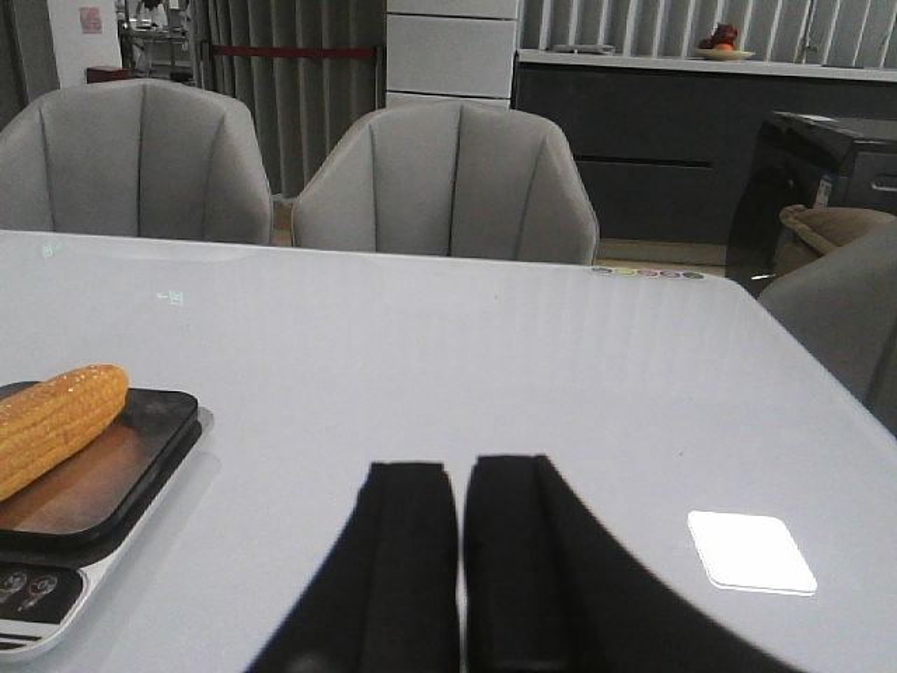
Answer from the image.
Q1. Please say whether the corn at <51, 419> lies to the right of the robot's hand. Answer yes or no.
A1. No.

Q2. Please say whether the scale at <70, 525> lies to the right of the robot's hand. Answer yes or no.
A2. No.

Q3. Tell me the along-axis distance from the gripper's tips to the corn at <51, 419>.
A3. About 224 mm, forward only.

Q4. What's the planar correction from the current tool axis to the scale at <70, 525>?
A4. You'd move 185 mm to the left and 140 mm down.

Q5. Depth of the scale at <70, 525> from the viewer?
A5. About 337 mm.

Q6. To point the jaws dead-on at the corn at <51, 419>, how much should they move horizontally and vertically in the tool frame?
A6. In the gripper's frame, pointing the fingers straight at the corn at <51, 419> calls for a shift of 211 mm to the left and 106 mm down.

